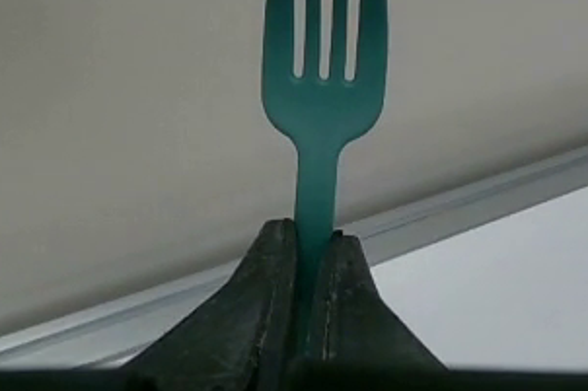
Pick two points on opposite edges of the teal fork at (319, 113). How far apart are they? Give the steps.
Actual size ~ 2.1 cm
Edges: (267, 113), (378, 113)
Apparent size = 378 - 267 = 111 px
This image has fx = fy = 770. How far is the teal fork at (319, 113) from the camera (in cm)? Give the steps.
Depth = focal length * actual size / apparent size = 770 * 2.1 / 111 = 14.6 cm
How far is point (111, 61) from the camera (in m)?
0.39
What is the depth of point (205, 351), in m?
0.09
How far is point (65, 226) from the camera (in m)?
0.44
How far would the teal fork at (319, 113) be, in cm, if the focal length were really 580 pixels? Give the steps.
Depth = focal length * actual size / apparent size = 580 * 2.1 / 111 = 11.0 cm
